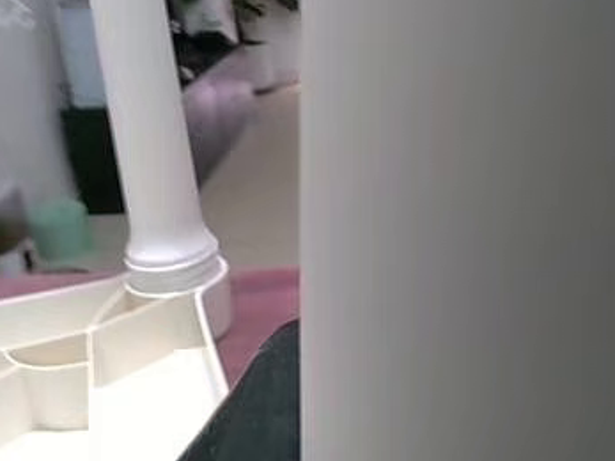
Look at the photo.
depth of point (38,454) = 0.36 meters
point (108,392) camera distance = 0.39 meters
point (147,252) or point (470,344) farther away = point (147,252)
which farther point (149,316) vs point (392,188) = point (149,316)
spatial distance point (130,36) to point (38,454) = 0.21 meters
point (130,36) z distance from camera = 0.39 meters
